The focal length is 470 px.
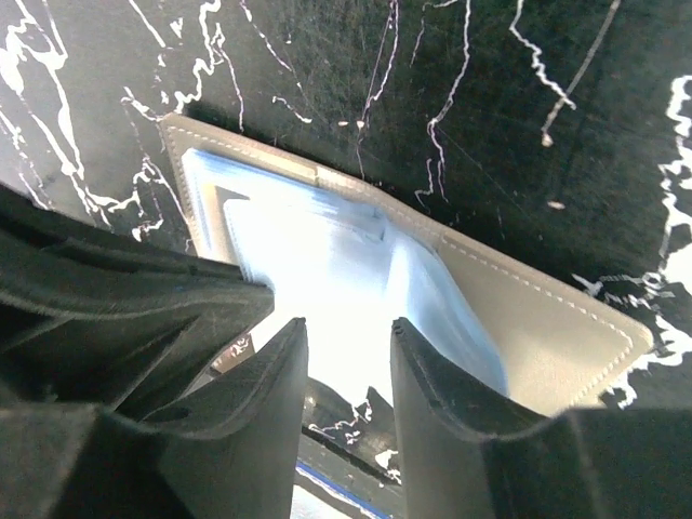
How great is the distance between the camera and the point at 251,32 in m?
0.124

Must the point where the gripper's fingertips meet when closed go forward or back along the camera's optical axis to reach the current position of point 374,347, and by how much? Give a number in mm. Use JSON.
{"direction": "forward", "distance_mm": 38}

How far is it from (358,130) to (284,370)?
0.068 metres

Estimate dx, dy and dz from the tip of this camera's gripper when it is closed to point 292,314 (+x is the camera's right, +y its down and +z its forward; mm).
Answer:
(-22, 1, 38)

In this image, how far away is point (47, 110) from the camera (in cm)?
20.2

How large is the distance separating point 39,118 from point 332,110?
157mm

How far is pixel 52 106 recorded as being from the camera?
197 mm

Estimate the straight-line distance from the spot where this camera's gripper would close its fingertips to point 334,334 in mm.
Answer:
43

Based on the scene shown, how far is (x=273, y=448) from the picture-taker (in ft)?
0.247

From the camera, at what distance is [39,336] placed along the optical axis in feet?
0.357

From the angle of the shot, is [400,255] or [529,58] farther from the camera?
[400,255]

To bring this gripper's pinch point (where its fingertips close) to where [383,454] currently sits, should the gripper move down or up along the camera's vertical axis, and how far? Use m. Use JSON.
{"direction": "down", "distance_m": 0.098}

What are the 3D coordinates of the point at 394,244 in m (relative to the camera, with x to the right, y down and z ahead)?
(0.015, -0.004, 0.145)

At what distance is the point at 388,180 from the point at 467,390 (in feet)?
0.227

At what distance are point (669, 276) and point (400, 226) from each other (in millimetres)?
70

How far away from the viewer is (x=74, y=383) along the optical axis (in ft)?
0.414

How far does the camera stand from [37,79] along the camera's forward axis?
0.190 meters

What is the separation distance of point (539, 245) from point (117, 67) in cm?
14.8

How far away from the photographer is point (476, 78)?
0.103 m

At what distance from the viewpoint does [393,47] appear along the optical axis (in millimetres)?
108

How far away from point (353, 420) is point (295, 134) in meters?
0.183

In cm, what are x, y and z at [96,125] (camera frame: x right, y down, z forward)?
(-10.1, -5.4, 19.1)

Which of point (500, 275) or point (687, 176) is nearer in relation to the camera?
point (687, 176)

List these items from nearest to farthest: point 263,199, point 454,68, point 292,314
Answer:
point 454,68
point 263,199
point 292,314

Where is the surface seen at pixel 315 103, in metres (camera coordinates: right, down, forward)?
(-0.008, -0.043, 0.130)

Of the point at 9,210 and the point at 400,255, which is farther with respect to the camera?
the point at 400,255

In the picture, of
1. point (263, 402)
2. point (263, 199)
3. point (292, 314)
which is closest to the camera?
point (263, 402)
